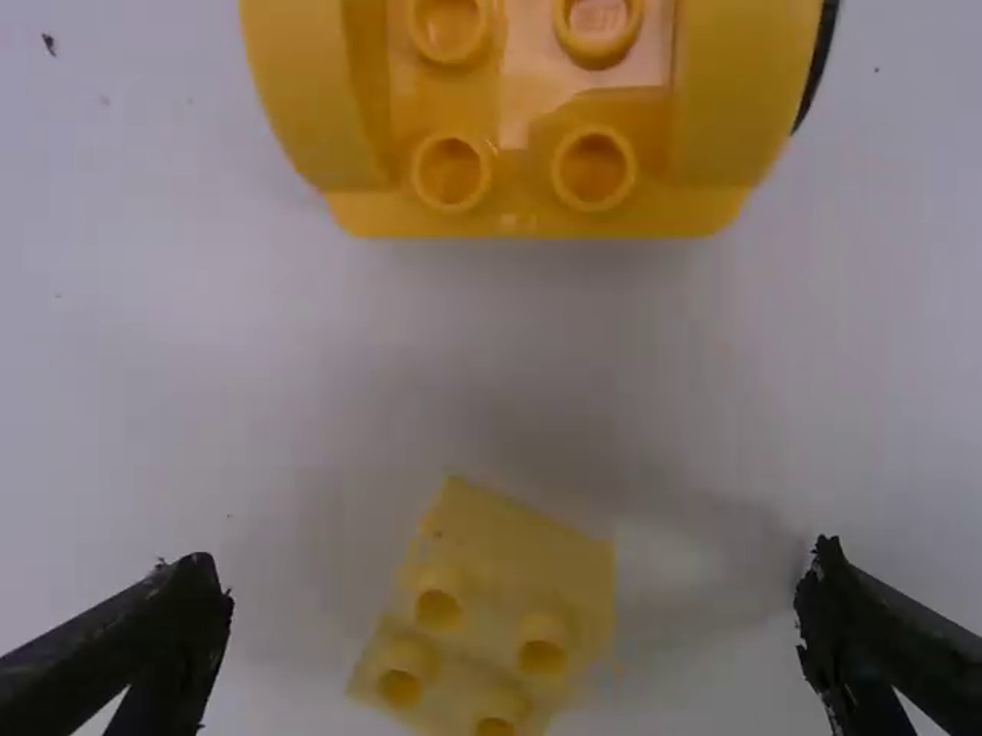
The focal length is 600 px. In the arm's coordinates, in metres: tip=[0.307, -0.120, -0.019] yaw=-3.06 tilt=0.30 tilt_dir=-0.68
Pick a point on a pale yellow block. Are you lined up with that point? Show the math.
Pale yellow block: at (496, 615)
Where the gripper would land: (507, 590)
Error right in the image ≈ 0.000 m
Error up in the image ≈ 0.000 m
Image right, in the arm's axes = (cos(yaw), sin(yaw)) = (cos(-3.06), sin(-3.06)) = (-0.997, -0.082)
Image up, in the arm's axes = (-sin(yaw), cos(yaw)) = (0.082, -0.997)
Move = error right × image right + error up × image up = 0.000 × (-0.997, -0.082) + 0.000 × (0.082, -0.997) = (0.000, 0.000) m
Target = tip + move = (0.307, -0.120) + (0.000, 0.000) = (0.307, -0.120) m
Distance to move = √(0.000² + 0.000²) = 0.000 m
Lined up (within 0.02 m)? 0.000 < 0.02, so yes
